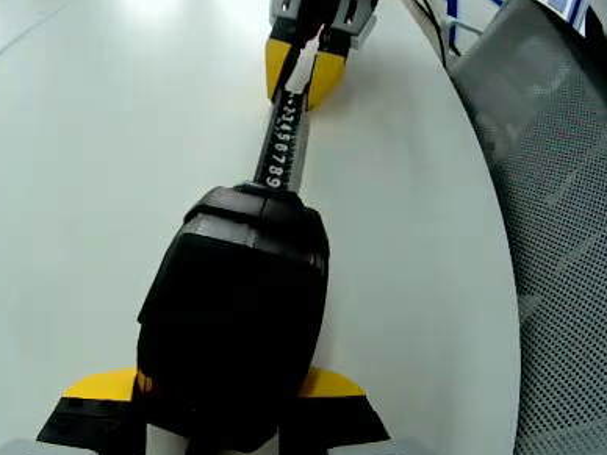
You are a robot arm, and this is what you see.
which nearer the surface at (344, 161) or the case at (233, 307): case at (233, 307)
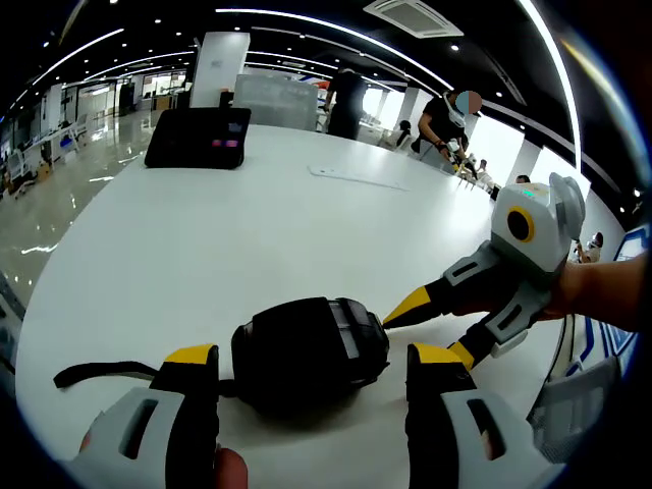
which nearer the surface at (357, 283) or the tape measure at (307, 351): tape measure at (307, 351)
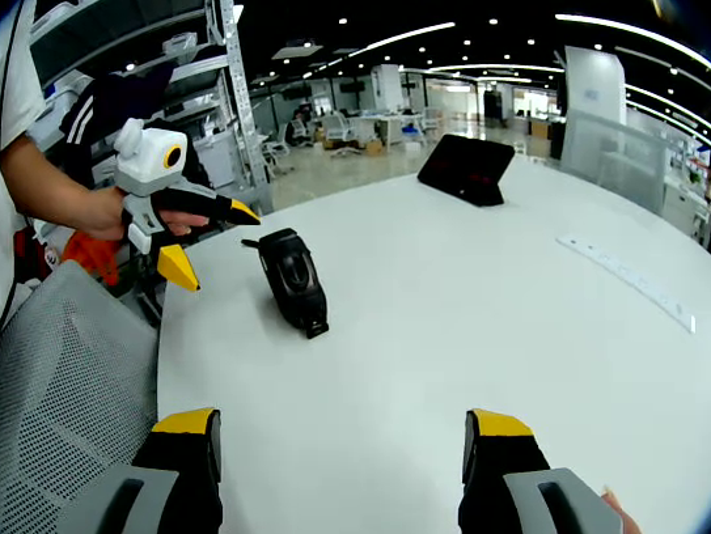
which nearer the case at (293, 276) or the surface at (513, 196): case at (293, 276)
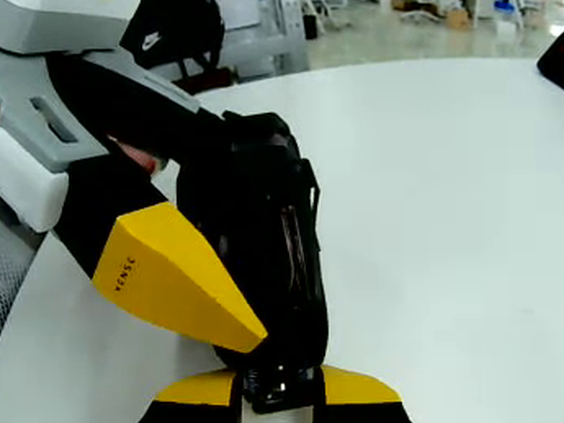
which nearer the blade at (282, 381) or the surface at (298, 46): blade at (282, 381)
